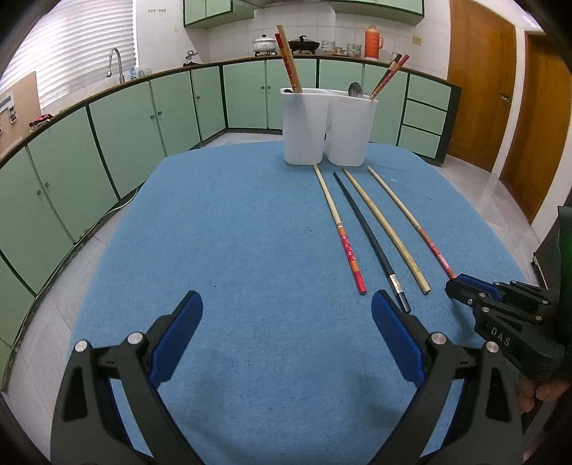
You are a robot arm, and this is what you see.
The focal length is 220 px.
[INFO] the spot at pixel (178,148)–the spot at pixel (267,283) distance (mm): 1704
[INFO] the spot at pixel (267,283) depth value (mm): 190
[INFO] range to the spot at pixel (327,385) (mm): 125
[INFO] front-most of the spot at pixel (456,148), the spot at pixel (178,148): spot at pixel (178,148)
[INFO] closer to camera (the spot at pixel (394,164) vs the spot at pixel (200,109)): spot at pixel (394,164)
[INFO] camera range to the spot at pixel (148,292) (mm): 177
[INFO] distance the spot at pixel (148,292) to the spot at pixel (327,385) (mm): 178
